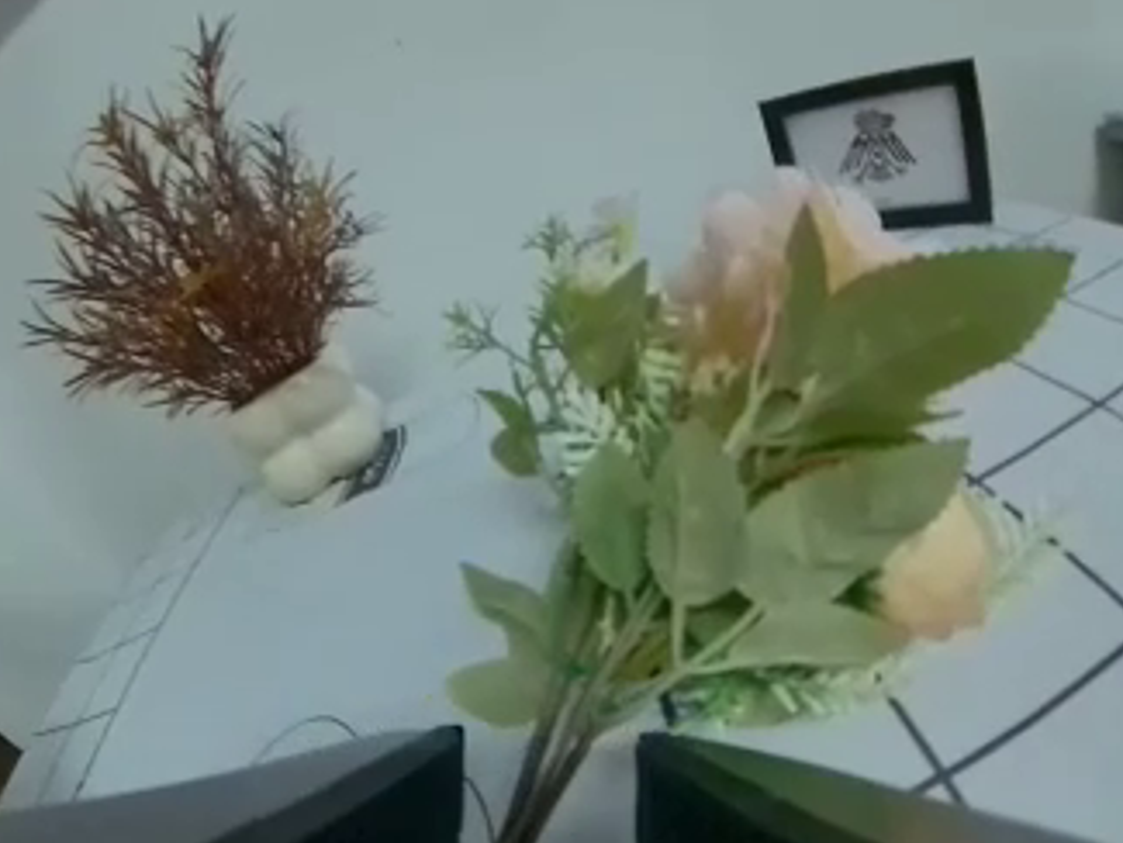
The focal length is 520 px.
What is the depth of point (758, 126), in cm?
43.6
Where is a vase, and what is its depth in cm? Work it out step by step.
Location: (309, 433)
Edges: (281, 383), (343, 475)
Size in pixels = √((343 - 281)² + (475 - 383)²) = 111 px
True size ≈ 7.3 cm
Distance = focal length · true size / size in pixels = 520 · 7.3 / 111 = 34.2 cm
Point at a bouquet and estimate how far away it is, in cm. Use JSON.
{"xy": [775, 526], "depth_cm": 10.2}
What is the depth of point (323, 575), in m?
0.260
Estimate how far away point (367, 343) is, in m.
0.520
